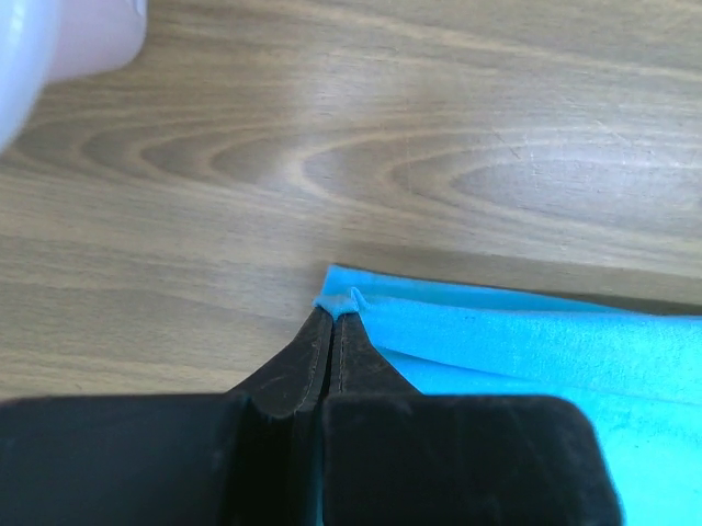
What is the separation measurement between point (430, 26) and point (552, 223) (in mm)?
86

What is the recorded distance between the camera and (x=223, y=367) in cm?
18.7

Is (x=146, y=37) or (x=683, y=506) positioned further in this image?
(x=683, y=506)

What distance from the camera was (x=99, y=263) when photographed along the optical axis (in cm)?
17.7

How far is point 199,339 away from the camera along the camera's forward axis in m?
0.184

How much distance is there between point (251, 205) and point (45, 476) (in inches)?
5.72

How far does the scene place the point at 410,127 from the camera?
15.9 cm

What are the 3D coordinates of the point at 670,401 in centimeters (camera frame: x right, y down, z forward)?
(12.9, 5.4, 17.3)

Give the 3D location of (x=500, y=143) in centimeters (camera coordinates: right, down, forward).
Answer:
(5.5, -4.7, 15.9)

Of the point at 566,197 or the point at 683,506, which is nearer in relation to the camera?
the point at 566,197

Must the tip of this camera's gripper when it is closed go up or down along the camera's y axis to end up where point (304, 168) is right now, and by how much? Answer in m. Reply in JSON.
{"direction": "up", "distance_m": 0.055}

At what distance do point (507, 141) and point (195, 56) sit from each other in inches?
4.68

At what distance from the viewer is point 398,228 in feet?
0.555

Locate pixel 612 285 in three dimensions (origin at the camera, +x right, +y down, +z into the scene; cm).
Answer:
(10.4, 0.7, 17.2)

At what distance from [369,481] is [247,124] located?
154mm

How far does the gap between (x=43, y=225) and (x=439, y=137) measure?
0.533ft

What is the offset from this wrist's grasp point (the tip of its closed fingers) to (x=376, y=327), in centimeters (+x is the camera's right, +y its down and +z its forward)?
(1.5, 0.7, 2.2)

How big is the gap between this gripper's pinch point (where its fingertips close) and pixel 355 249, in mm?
34

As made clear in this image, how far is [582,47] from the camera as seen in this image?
0.150 m

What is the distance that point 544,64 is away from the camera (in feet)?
0.499

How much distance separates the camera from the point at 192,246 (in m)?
0.174

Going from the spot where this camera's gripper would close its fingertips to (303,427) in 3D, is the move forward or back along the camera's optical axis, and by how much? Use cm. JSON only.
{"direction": "back", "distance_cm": 10.0}

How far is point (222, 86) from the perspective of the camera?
0.158m

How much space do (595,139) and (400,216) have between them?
0.253ft
